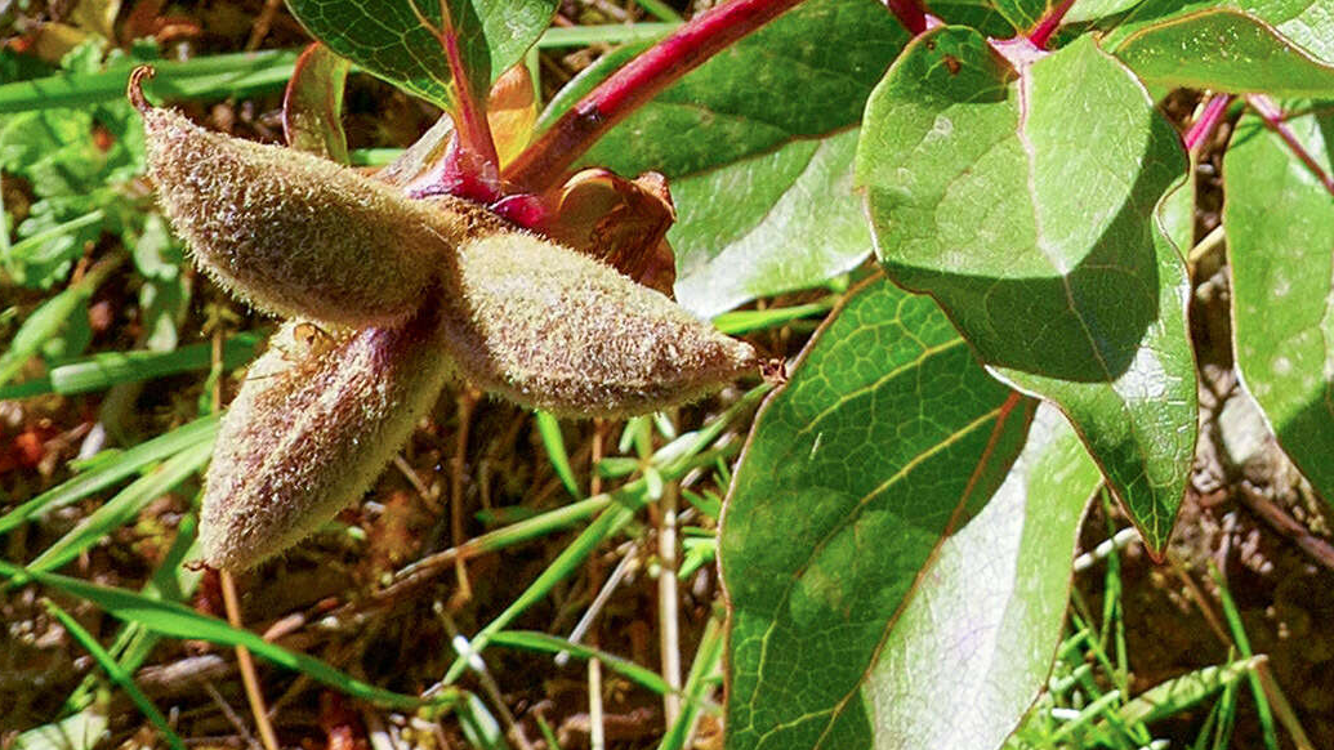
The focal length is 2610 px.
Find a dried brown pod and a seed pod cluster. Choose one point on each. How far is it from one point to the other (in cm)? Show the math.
Dried brown pod: at (571, 327), depth ~ 27.2 cm
Seed pod cluster: at (393, 326), depth ~ 28.5 cm
Gap in the image plane ~ 2.0 cm
Depth gap = 28.5 - 27.2 = 1.3 cm
Total distance = sqrt(gap in the image plane**2 + depth gap**2) = sqrt(2.0**2 + 1.3**2) = 2.4 cm
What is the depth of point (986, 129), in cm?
29.5
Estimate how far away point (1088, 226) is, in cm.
27.7
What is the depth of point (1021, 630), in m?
0.337
